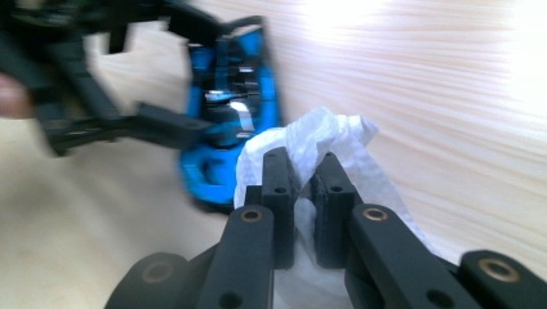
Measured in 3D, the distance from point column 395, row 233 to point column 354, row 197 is 14mm.
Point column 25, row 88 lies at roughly 127mm from the camera.
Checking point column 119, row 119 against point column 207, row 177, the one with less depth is point column 119, row 119.
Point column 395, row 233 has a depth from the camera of 60mm.
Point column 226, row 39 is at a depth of 208mm.
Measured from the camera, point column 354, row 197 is 72mm away.
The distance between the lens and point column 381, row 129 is 172mm.
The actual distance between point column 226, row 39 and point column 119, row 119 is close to 113mm.
